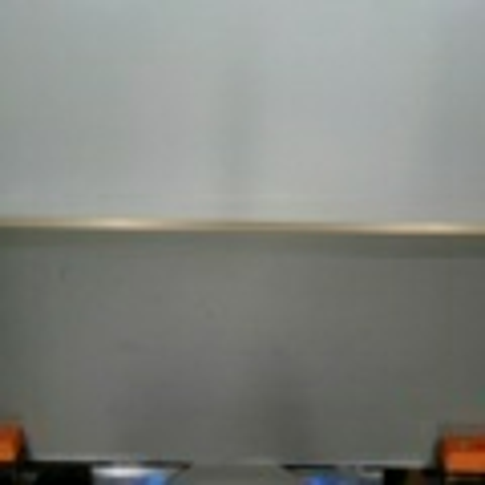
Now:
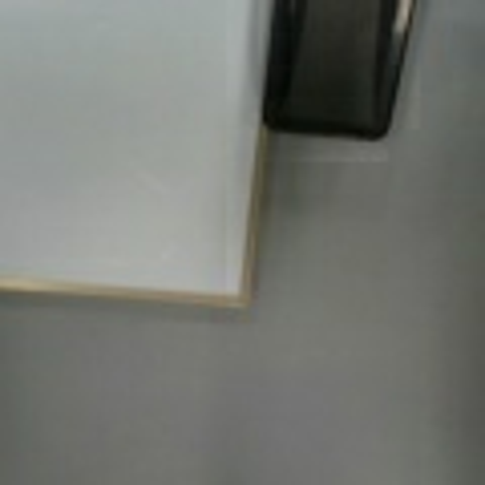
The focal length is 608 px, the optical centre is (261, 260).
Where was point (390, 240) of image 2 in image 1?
out of view
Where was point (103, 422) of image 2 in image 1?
[452, 358]
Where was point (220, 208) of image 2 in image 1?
out of view
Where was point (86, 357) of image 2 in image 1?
[444, 298]
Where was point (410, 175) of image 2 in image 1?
out of view
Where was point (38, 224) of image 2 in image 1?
[438, 175]
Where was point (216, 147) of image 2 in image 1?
out of view
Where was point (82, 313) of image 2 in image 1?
[446, 257]
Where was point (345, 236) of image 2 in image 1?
out of view
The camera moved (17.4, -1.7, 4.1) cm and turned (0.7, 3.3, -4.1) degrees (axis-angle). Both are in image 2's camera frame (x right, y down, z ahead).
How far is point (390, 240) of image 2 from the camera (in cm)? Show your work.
Same point in image 1: out of view, so can't triangulate
Depth ≈ 29.4 cm
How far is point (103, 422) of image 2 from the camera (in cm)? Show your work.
Same point in image 1: (452, 358)
Lens distortion: small
With the camera's turn undone = (452, 358) rotated by (-0.7, -3.3, 4.1) degrees = (407, 376)
Disparity in x = 407 - 103 = 304 px
Pixels from centre = 407 - 261 = 146 px
Depth = (focal length * move right - pixels from centre * move ahead) / disparity = (608 * 17.4 - 146 * 4.1) / 304 = (10579.2 - 598.6) / 304 = 9980.6 / 304 = 32.8 cm
